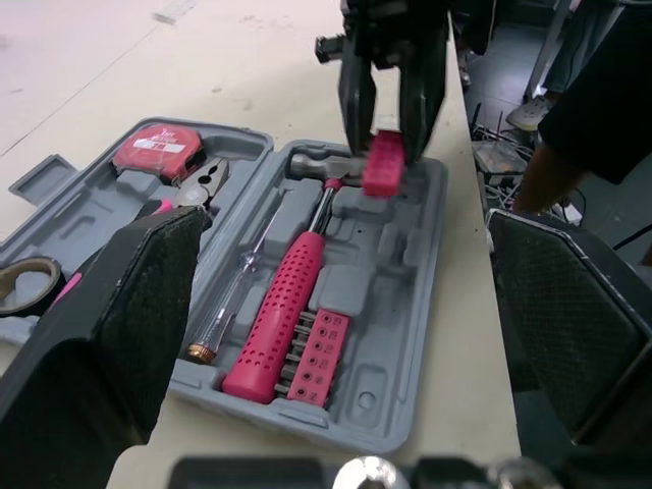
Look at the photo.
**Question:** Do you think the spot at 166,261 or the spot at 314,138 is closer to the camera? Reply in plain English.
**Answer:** The spot at 166,261, I think.

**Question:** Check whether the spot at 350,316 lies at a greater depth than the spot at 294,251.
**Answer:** No.

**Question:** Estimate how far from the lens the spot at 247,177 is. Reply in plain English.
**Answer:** Approximately 0.269 meters.

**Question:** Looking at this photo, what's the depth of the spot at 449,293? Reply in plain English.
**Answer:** Close to 0.237 meters.

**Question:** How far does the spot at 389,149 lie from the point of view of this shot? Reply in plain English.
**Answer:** 0.215 meters or so.

